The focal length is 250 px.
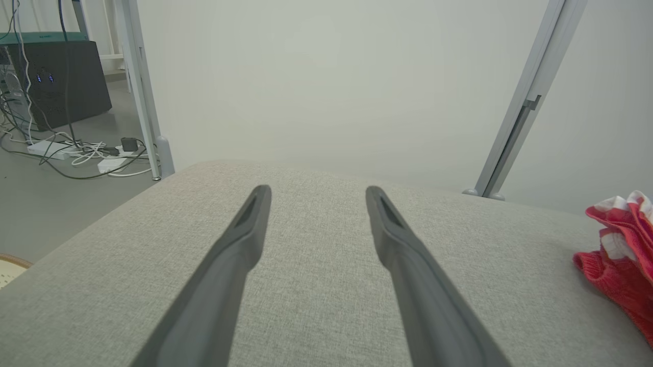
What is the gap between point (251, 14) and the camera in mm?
622

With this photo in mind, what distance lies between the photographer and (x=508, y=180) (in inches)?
26.07

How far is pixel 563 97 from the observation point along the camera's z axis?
1.801ft

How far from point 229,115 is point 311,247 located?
631mm

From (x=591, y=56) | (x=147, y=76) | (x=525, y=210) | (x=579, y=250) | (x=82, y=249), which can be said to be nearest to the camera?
(x=82, y=249)

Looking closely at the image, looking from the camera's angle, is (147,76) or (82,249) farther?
(147,76)

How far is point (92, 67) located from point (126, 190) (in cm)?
120.3

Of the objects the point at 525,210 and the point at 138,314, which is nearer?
the point at 138,314

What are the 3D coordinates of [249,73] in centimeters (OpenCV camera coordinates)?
(-21.2, -28.6, 69.1)

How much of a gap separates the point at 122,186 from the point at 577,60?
1.60 m

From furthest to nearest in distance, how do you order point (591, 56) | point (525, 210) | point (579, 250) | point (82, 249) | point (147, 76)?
1. point (147, 76)
2. point (591, 56)
3. point (525, 210)
4. point (579, 250)
5. point (82, 249)

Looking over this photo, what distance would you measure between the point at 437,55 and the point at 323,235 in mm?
520

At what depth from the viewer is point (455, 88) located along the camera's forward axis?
592 millimetres

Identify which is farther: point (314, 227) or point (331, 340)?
point (314, 227)

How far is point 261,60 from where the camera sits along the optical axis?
26.27 inches

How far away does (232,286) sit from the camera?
0.218 feet

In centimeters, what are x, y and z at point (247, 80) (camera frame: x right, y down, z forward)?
(-22.1, -26.9, 70.1)

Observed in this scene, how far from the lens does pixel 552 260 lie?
270 mm

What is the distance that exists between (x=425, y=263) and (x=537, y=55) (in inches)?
27.40

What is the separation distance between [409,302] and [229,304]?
0.153ft

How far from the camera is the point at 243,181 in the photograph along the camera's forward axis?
392 millimetres

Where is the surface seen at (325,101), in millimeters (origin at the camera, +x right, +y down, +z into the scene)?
(0, -203, 677)

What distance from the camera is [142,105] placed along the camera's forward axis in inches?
33.33
